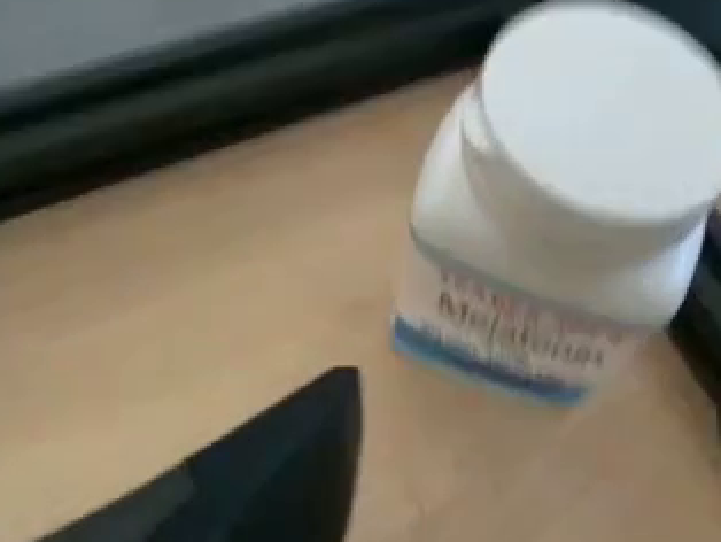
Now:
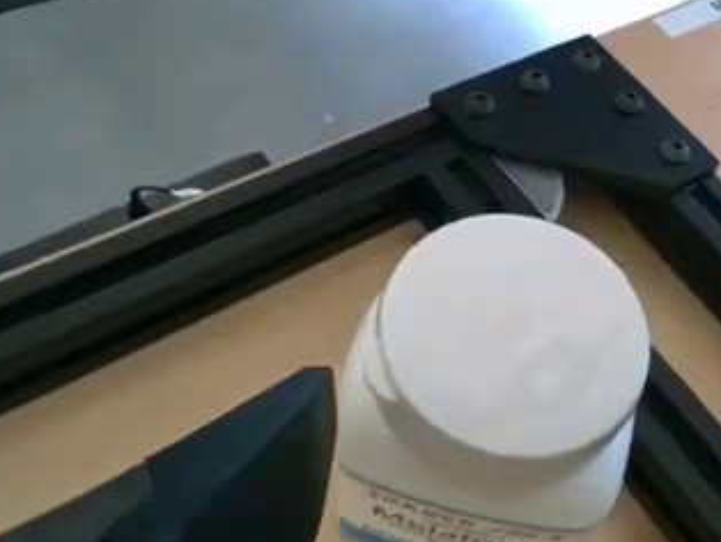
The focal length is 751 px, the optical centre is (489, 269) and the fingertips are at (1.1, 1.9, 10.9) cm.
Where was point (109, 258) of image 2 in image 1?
[169, 61]
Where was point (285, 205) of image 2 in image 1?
[349, 34]
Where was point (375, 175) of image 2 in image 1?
[444, 16]
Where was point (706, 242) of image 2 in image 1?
out of view
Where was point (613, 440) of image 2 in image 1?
[686, 239]
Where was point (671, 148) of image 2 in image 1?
out of view
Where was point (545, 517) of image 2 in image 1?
[608, 307]
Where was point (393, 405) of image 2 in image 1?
[485, 156]
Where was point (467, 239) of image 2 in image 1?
[562, 25]
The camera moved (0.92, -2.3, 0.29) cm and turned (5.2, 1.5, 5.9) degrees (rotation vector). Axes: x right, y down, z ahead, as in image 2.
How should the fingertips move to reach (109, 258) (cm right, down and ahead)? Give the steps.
Same point in image 1: (169, 61)
Lens distortion: small
Corrected for the turn = (169, 61) rotated by (-5.2, -1.5, -5.9) degrees = (136, 165)
Disparity in y = 165 − 258 = -93 px
Pixels from centre = 165 − 269 = -104 px
Depth = (focal length × move down − pixels from centre × move ahead) ÷ disparity = (751 × (-2.3) − (-104) × 0.29) ÷ (-93) = (-1727.3 − (-30.16)) ÷ (-93) = -1697.14 ÷ (-93) = 18.2 cm
Right of the camera = (x − centre x) × depth ÷ focal length = (109 − 489) × 18.2 ÷ 751 = -9.2 cm
Down from the camera = (y − centre y) × depth ÷ focal length = (258 − 269) × 18.2 ÷ 751 = -0.3 cm
From the fingertips = (right, down, depth) − fingertips = (-9.2, -0.3, 18.2) − (1.1, 1.9, 10.9) = (-10.3, -2.2, 7.3) cm
Between the fingers? no
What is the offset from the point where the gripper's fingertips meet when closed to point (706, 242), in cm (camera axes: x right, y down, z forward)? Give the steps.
Same point in image 1: out of view, so can't triangulate
Estimated depth ≈ 20.5 cm
Right of the camera = (x − centre x) × depth ÷ focal length = (706 − 489) × 20.5 ÷ 751 = 5.9 cm
Down from the camera = (y − centre y) × depth ÷ focal length = (242 − 269) × 20.5 ÷ 751 = -0.7 cm
From the fingertips = (right, down, depth) − fingertips = (5.9, -0.7, 20.5) − (1.1, 1.9, 10.9) = (4.8, -2.6, 9.6) cm
Between the fingers? no
